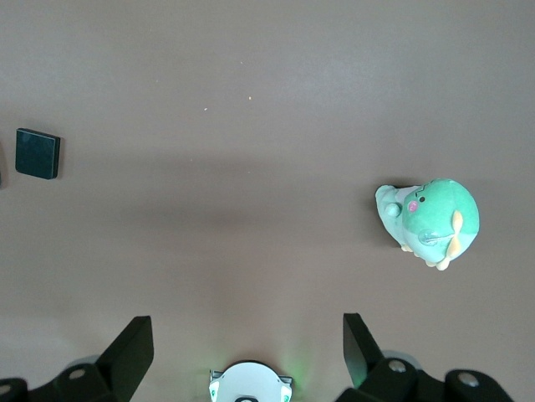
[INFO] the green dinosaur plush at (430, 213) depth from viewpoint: 44.7 centimetres.
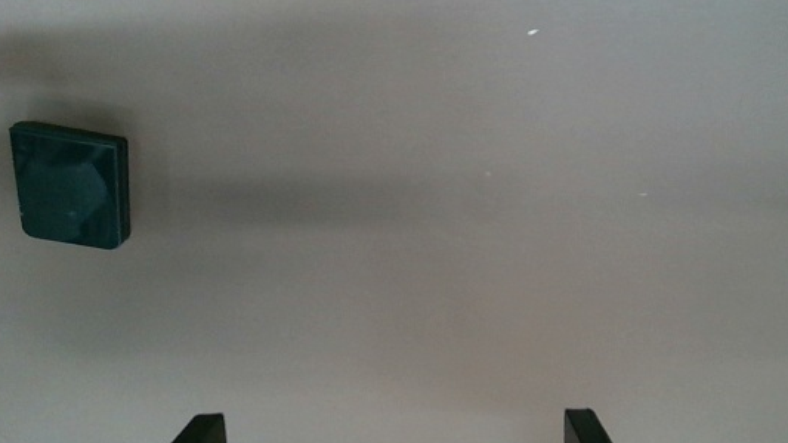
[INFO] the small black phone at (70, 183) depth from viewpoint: 39.5 centimetres.
